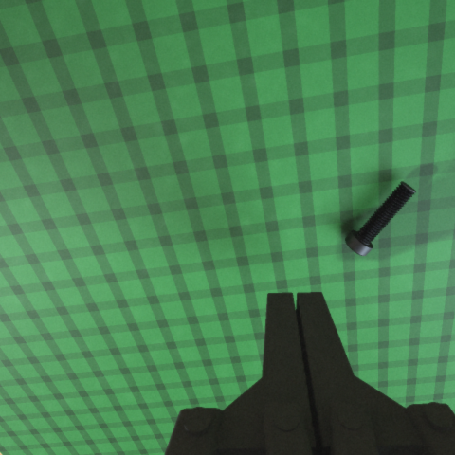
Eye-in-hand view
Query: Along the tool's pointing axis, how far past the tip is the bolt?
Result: 1.0 centimetres
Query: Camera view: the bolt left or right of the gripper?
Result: Right
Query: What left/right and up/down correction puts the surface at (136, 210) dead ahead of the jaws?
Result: 4.5 centimetres left / 2.2 centimetres up
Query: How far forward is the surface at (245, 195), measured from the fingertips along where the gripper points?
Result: 1.7 centimetres
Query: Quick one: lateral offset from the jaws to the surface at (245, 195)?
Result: 1.3 centimetres left
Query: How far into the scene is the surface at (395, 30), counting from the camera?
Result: 7.8 centimetres
